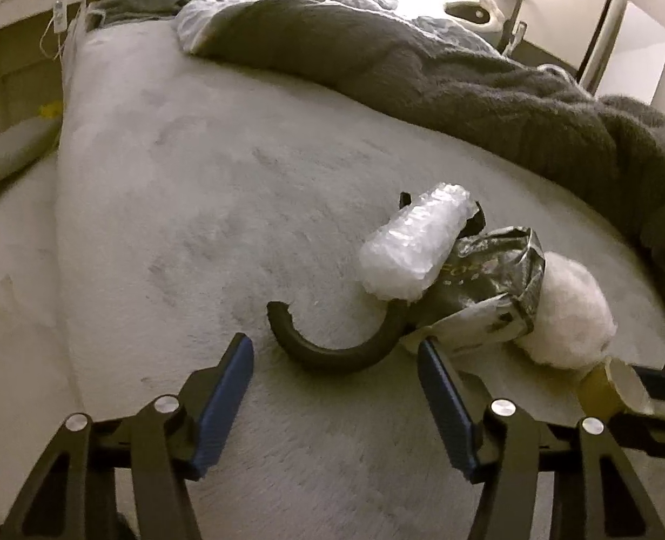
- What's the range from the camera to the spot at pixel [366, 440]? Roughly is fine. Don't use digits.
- eleven centimetres
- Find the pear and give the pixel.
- no pear visible
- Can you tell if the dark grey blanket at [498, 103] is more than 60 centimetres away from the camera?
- no
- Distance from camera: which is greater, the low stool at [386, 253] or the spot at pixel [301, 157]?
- not in the image
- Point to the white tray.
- not found
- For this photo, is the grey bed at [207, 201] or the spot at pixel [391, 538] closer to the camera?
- the spot at pixel [391, 538]
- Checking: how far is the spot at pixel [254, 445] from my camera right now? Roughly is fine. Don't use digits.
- ten centimetres
